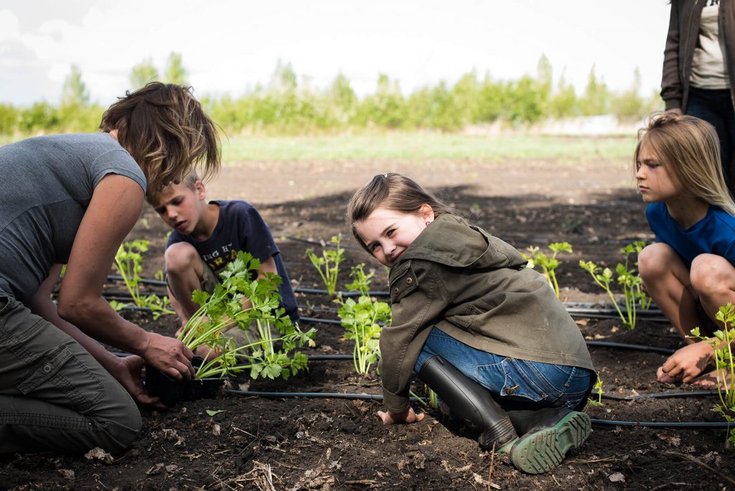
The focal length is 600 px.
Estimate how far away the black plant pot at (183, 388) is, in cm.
255.3
